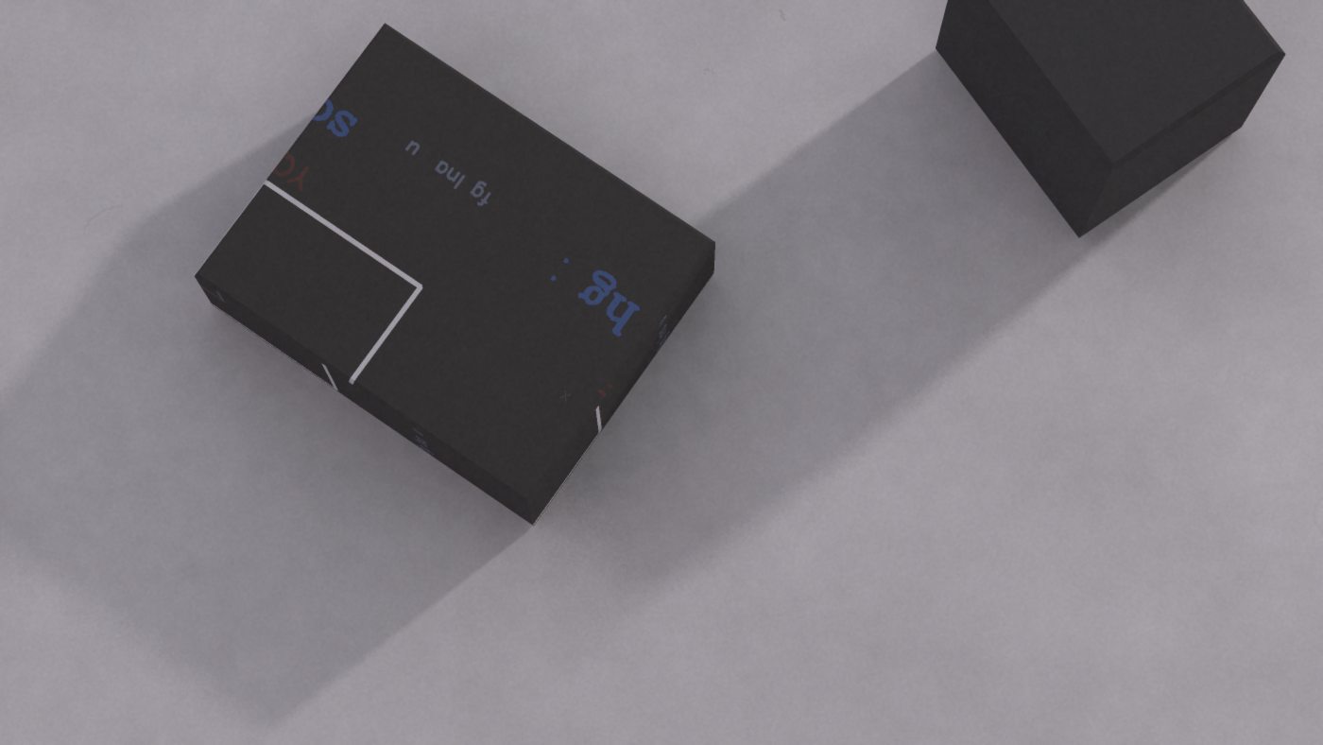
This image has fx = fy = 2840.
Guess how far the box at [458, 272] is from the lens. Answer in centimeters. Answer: I'd estimate 61.1cm.
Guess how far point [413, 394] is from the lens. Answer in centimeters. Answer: I'd estimate 60.5cm.
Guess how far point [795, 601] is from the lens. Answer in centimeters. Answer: I'd estimate 62.1cm.
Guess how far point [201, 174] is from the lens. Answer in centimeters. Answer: I'd estimate 64.4cm.
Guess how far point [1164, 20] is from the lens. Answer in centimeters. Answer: I'd estimate 59.7cm.
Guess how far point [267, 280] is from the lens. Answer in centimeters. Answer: I'd estimate 61.1cm.
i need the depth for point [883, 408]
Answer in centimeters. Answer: That's 63.1cm.
